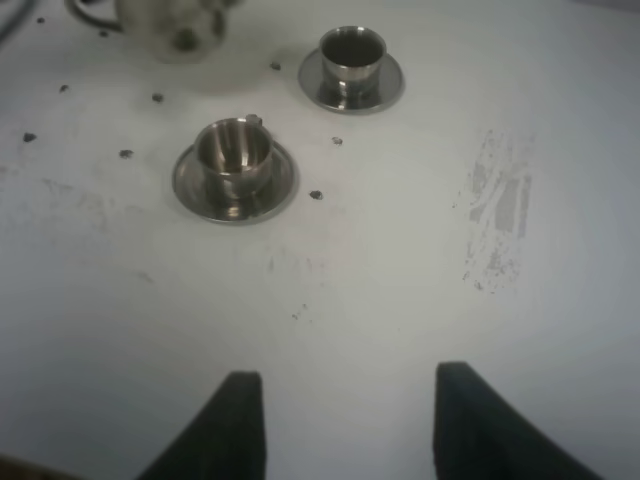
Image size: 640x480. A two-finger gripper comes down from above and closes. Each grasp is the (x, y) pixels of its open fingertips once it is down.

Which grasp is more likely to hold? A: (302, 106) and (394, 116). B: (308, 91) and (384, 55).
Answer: B

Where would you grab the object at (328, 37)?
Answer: [[306, 71], [394, 77]]

